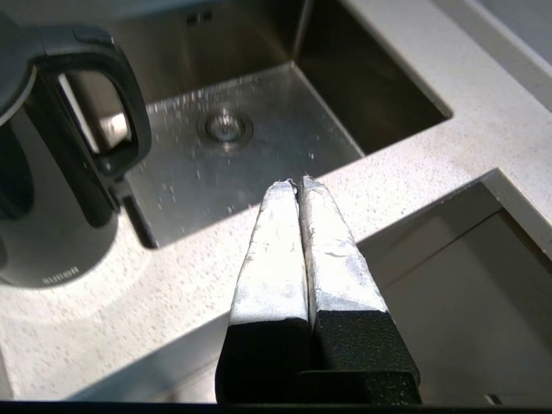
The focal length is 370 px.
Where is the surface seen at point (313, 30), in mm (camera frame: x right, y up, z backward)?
(77, 373, -793)

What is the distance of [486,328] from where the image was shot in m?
0.723

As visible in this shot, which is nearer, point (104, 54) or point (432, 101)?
point (104, 54)

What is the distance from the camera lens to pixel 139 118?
1.036 ft

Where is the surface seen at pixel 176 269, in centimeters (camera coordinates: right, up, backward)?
(-11.0, -6.9, -40.8)

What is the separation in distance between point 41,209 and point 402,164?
0.441m

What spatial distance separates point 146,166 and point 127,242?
334mm

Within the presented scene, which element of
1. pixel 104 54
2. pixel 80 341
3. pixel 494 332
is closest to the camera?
pixel 104 54

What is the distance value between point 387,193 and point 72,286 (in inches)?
15.56

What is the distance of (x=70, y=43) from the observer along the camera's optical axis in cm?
23.9

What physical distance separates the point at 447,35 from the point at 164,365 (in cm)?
70.7

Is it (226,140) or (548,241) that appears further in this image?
(226,140)

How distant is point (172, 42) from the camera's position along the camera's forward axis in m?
0.678

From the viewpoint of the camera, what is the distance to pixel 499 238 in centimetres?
59.6

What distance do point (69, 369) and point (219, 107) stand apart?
603 millimetres

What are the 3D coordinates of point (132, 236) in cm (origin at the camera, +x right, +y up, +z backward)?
(-16.3, -3.3, -41.7)

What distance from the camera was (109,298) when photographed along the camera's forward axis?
38.1 centimetres

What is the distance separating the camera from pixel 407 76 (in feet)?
2.088

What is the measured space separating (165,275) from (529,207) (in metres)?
0.496

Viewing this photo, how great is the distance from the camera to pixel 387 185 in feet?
1.678

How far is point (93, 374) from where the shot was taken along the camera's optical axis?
0.347 meters

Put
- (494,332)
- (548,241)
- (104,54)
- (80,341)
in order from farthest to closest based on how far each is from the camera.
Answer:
1. (494,332)
2. (548,241)
3. (80,341)
4. (104,54)

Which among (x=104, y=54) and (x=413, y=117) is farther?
(x=413, y=117)
